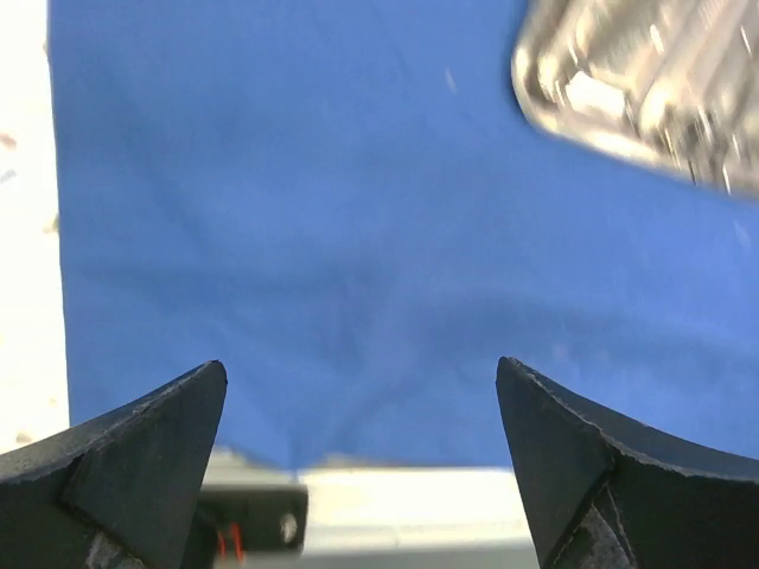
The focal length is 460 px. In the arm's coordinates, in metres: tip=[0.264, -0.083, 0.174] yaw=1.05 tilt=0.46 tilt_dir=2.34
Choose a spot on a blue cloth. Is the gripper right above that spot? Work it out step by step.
Blue cloth: pixel (314, 198)
Spot straight below the gripper: (335, 226)
Offset right in the image ≈ -0.013 m
Offset up in the image ≈ 0.019 m
Image right, in the arm's axes = (cos(yaw), sin(yaw)) = (cos(1.05), sin(1.05)) = (0.498, 0.867)
Image up, in the arm's axes = (-sin(yaw), cos(yaw)) = (-0.867, 0.498)
Move = offset right * image right + offset up * image up = -0.013 * (0.498, 0.867) + 0.019 * (-0.867, 0.498) = (-0.023, -0.002) m
New position = tip + move = (0.264, -0.083) + (-0.023, -0.002) = (0.241, -0.085) m
Length of the move = sqrt((-0.023)^2 + (-0.002)^2) = 0.023 m
Lined up (within 0.02 m)? 0.023 >= 0.02, so no
